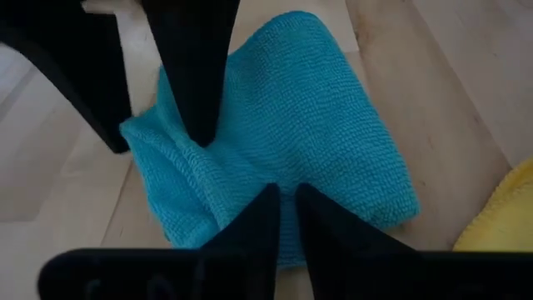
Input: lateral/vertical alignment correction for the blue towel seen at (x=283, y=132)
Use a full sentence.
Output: Move 0.1 inches to the left and 0.9 inches up to align with the blue towel.
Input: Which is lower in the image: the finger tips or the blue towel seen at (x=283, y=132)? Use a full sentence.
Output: The finger tips are lower in the image.
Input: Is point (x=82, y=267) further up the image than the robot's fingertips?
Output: No.
